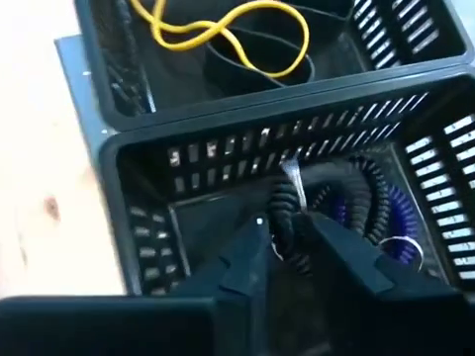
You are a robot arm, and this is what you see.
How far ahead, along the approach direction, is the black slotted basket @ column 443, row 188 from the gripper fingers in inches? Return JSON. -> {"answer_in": 6.9}
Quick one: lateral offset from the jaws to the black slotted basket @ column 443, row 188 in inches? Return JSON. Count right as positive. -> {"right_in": 6.0}
